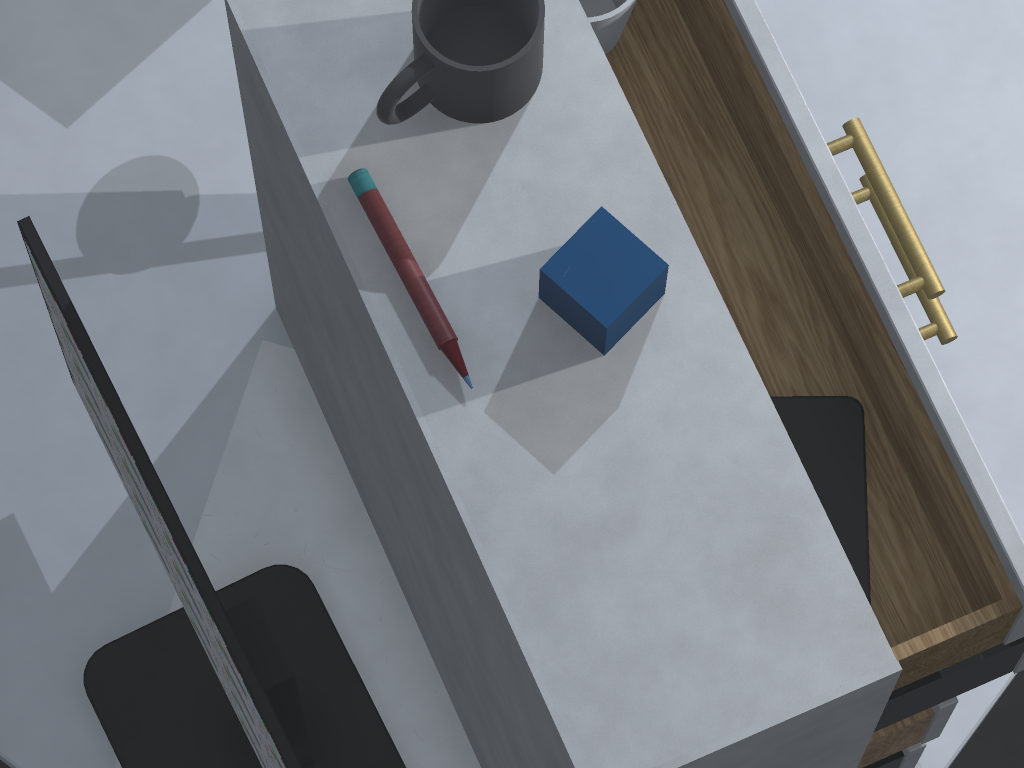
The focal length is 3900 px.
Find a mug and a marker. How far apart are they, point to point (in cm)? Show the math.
Mug: at (469, 60), depth ≈ 215.4 cm
Marker: at (408, 269), depth ≈ 210.9 cm
Offset in the image plane ≈ 12.1 cm
Depth offset = 215.4 - 210.9 = 4.5 cm
Total distance = √(offset in the image plane² + depth offset²) = √(12.1² + 4.5²) = 12.9 cm
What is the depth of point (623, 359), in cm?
210.8
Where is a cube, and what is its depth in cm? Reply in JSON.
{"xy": [603, 280], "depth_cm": 207.0}
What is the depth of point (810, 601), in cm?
206.9
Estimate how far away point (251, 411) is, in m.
2.689
